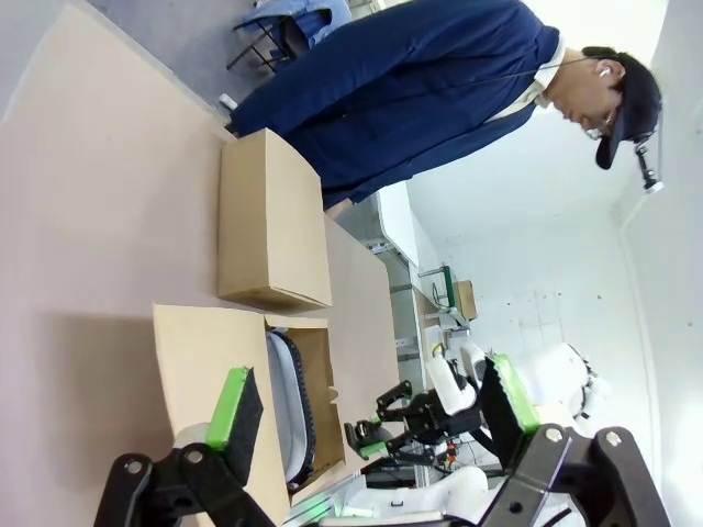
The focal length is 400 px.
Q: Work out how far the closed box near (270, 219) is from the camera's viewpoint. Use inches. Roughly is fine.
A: Depth: 20 inches.
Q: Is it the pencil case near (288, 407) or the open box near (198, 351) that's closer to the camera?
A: It's the open box.
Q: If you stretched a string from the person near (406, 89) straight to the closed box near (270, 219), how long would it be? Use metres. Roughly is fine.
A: I get 0.37 metres.
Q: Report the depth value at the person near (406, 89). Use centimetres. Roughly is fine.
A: The camera is 68 centimetres from the person near (406, 89).
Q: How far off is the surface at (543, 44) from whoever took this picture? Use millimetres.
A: Around 614 millimetres.
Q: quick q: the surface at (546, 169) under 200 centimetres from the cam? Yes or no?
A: no
